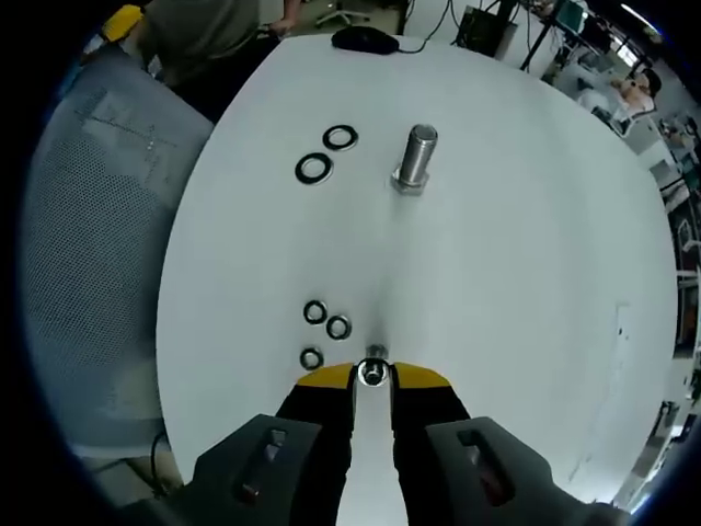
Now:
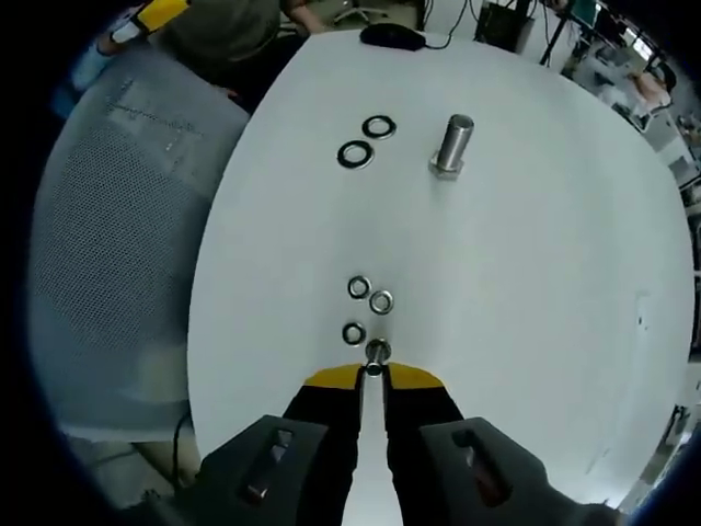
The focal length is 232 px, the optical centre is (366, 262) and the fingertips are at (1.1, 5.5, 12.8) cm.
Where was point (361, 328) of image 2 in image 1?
[319, 353]
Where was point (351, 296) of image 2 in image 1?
[307, 321]
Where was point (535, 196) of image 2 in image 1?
[508, 208]
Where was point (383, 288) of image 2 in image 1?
[341, 312]
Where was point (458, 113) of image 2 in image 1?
[421, 123]
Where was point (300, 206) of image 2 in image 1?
[257, 224]
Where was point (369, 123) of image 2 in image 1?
[330, 133]
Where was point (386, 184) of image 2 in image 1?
[344, 200]
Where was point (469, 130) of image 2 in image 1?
[432, 143]
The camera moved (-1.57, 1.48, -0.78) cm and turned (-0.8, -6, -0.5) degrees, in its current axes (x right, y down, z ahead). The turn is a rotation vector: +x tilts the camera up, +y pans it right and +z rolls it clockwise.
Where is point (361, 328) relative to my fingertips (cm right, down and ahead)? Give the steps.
In image 1: (319, 353)
Lens distortion: too large to triangulate
Depth by eye ≈ 18.0 cm
Right of the camera ≈ -0.4 cm
Down from the camera ≈ 5.3 cm
Offset = (right, down, depth) - fingertips = (-0.4, 5.3, 18.0) - (1.1, 5.5, 12.8) = (-1.5, -0.2, 5.2) cm
Between the fingers? no
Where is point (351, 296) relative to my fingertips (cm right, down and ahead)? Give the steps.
In image 1: (307, 321)
Lens distortion: too large to triangulate
Depth by eye ≈ 18.5 cm
Right of the camera = (x - centre x) · depth / focal length = (351 - 366) · 18.5 / 232 = -1.2 cm
Down from the camera = (y - centre y) · depth / focal length = (296 - 262) · 18.5 / 232 = 2.7 cm
Offset = (right, down, depth) - fingertips = (-1.2, 2.7, 18.5) - (1.1, 5.5, 12.8) = (-2.3, -2.8, 5.7) cm
Between the fingers? no
